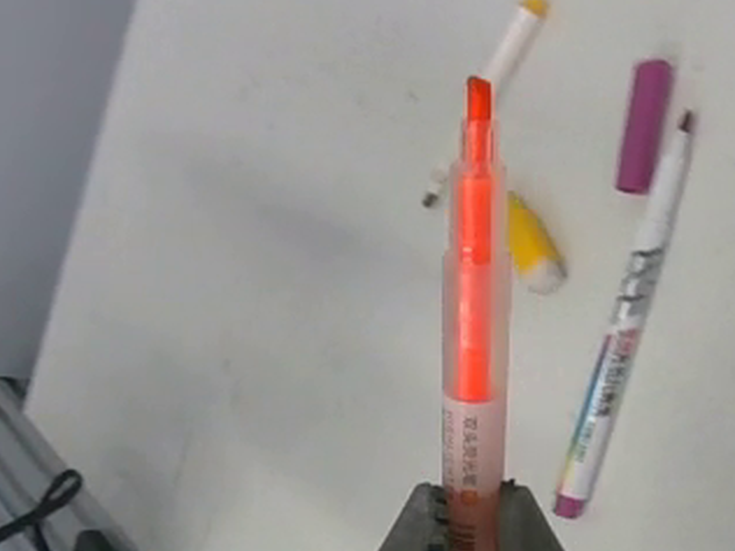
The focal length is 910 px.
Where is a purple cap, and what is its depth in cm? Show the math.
Position in the image: (654, 75)
Edge pixels: (631, 190), (657, 58)
Apparent size = √((657 − 631)² + (190 − 58)²) = 135 px
Real size ≈ 4.2 cm
Distance = focal length × real size ÷ apparent size = 910 × 4.2 ÷ 135 = 28.3 cm
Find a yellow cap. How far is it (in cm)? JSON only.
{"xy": [536, 256], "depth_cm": 31.1}
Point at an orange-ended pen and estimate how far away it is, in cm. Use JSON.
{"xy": [477, 268], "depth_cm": 12.4}
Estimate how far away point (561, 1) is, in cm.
32.8
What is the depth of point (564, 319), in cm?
31.3
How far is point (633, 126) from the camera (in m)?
0.291
